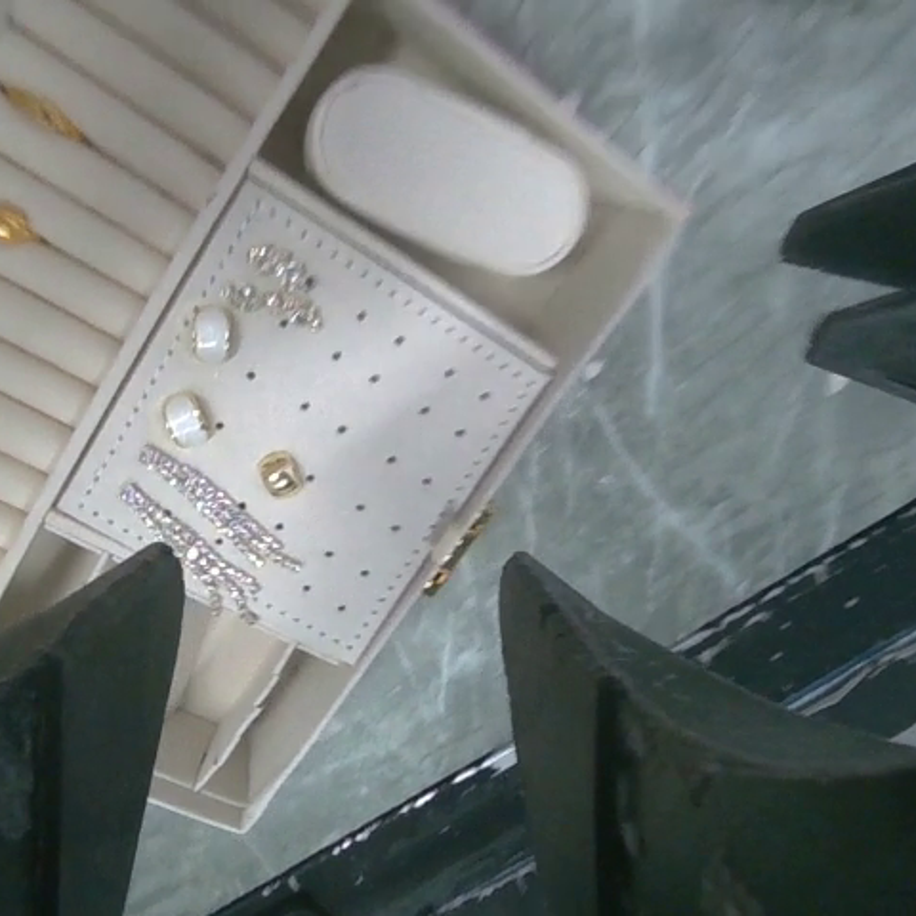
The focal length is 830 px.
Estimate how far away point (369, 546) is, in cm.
23.4
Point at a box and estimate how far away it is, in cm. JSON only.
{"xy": [340, 582], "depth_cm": 23.6}
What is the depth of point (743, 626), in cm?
36.6
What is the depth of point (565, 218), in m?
0.206
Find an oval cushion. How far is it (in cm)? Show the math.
Location: (445, 172)
Opposite edges: (314, 107), (577, 239)
Apparent size = sqrt((577 - 314)**2 + (239 - 107)**2) = 294 px
Actual size ~ 7.2 cm
Distance = focal length * actual size / apparent size = 830 * 7.2 / 294 = 20.3 cm
